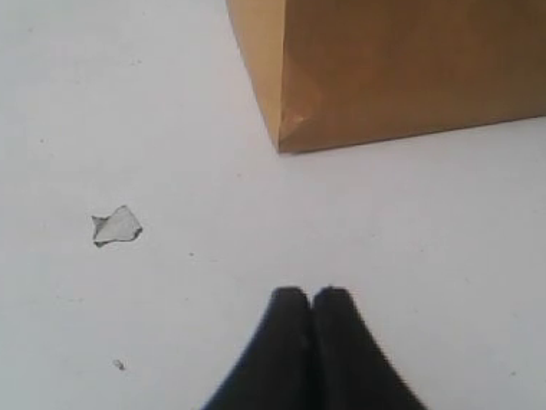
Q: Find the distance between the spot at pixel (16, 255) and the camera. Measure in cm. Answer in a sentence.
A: The spot at pixel (16, 255) lies at roughly 29.9 cm from the camera.
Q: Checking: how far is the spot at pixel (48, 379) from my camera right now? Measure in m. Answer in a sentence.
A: From the viewpoint of this photo, the spot at pixel (48, 379) is 0.259 m away.
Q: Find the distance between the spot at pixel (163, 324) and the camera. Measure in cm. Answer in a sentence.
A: The spot at pixel (163, 324) appears at a camera distance of 27.5 cm.
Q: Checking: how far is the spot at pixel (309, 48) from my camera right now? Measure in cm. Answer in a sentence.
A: The distance from the camera to the spot at pixel (309, 48) is 30.0 cm.
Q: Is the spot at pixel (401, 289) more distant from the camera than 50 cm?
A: no
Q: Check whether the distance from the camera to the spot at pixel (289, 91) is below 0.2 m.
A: no
